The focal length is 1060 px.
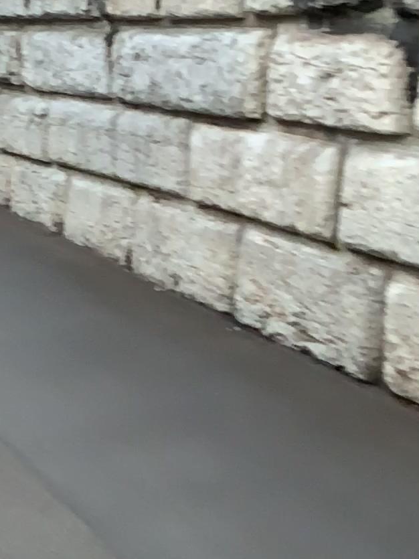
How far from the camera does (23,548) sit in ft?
9.68

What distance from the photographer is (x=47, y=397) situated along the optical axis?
394 cm

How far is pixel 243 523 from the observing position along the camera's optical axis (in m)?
3.07

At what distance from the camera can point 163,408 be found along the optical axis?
12.7ft

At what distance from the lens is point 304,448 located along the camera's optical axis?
140 inches

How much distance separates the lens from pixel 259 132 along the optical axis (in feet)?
14.8

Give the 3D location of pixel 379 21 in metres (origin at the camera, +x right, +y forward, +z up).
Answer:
(0.62, 3.82, 0.94)

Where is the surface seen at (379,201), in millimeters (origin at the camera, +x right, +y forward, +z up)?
(619, 3878, 280)

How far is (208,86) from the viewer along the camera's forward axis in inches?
190

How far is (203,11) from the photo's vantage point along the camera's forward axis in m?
4.82

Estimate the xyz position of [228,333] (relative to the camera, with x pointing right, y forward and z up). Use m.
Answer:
(0.08, 4.73, -0.23)

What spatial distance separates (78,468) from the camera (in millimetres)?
3409
